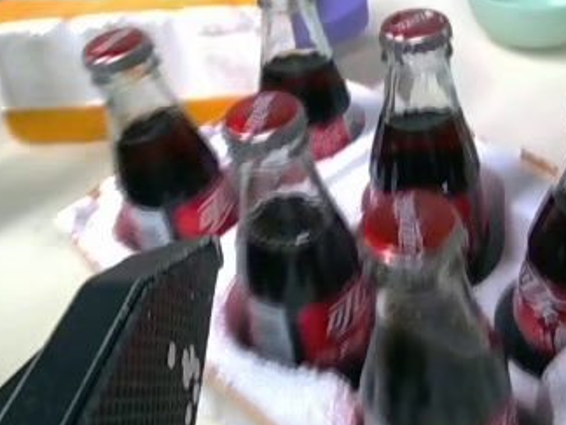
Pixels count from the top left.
depth of the surface at (343, 410): 24 cm.
the surface at (428, 130) depth from viewpoint: 27 cm.
the surface at (402, 207)–the surface at (428, 130) distance: 10 cm.
the surface at (402, 207) or the surface at (294, 6) in front: The surface at (402, 207).
